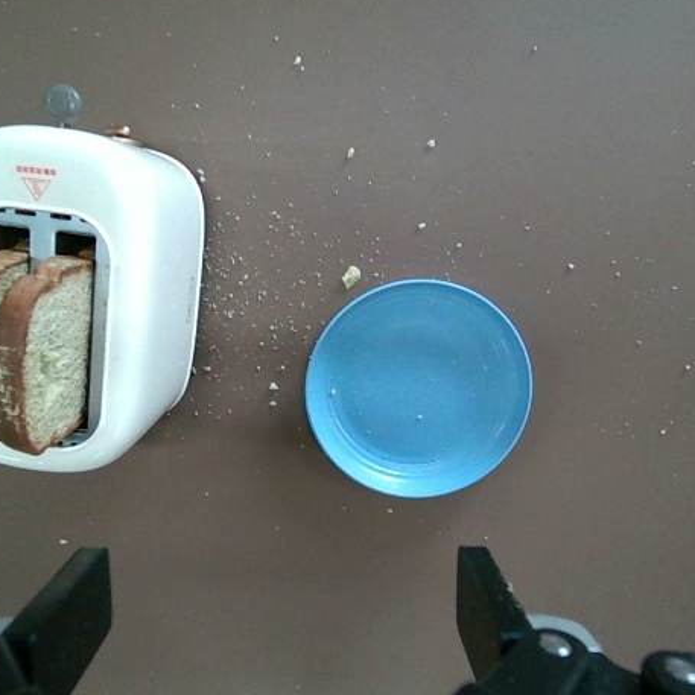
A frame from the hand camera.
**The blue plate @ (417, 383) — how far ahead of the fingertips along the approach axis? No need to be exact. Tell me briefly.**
Approximately 37 centimeters.

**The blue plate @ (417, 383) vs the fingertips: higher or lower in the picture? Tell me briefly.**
In the picture, the blue plate @ (417, 383) appears higher than the fingertips.

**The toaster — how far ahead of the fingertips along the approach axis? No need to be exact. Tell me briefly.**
Approximately 20 centimeters.

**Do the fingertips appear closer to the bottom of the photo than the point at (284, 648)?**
No.

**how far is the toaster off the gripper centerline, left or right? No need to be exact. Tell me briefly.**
Maybe 14 centimeters to the left.

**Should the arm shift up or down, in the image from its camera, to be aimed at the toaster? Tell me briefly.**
Up, in the image.

